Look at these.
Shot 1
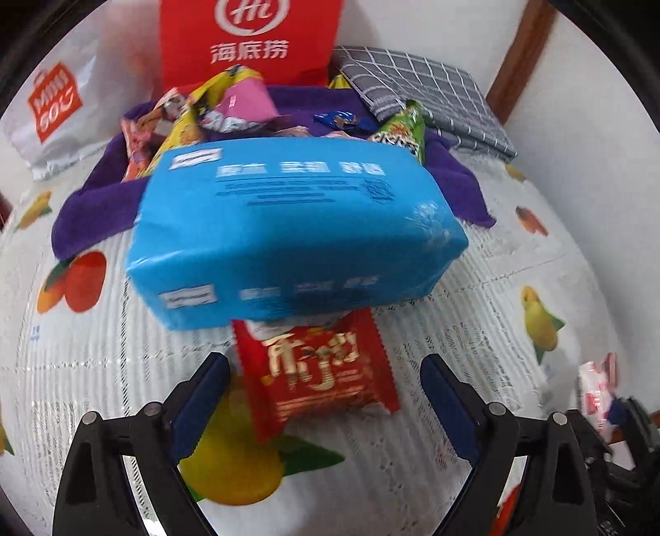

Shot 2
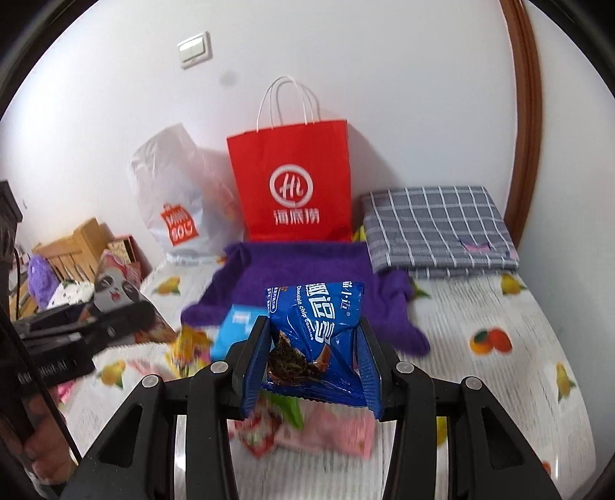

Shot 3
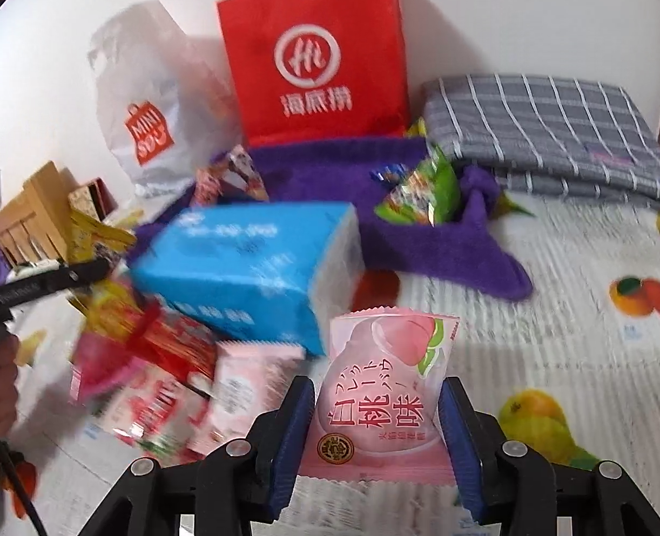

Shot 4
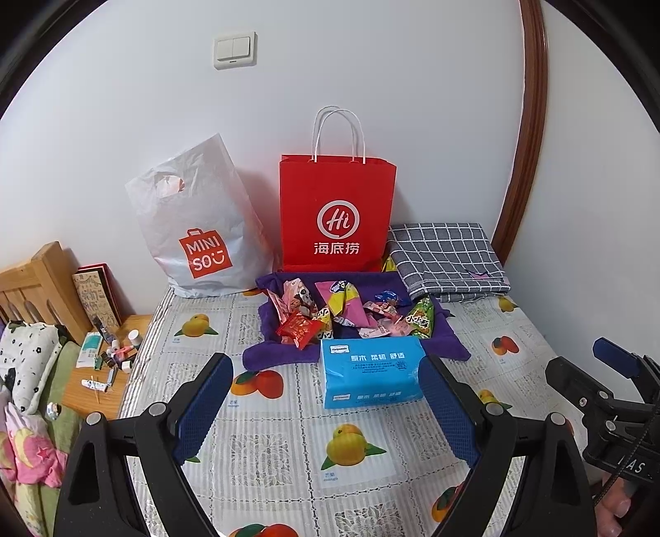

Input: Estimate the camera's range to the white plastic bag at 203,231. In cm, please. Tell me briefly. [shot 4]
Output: Approximately 41.6 centimeters.
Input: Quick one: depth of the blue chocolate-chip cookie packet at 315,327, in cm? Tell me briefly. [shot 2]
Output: 10.5 centimeters, roughly.
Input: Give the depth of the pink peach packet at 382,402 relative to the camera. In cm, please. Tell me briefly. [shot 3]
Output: About 9.6 centimeters.
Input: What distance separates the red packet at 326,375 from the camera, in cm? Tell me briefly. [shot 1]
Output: About 9.8 centimeters from the camera.
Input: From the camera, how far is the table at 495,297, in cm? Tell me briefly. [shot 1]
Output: Roughly 16.5 centimeters from the viewpoint.
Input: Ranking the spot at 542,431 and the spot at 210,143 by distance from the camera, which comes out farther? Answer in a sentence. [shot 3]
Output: The spot at 210,143 is more distant.
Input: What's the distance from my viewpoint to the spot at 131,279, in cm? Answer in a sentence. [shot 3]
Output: The spot at 131,279 sits about 22.0 centimeters away.
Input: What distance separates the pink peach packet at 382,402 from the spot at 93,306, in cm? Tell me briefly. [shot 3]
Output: Estimated: 20.3 centimeters.
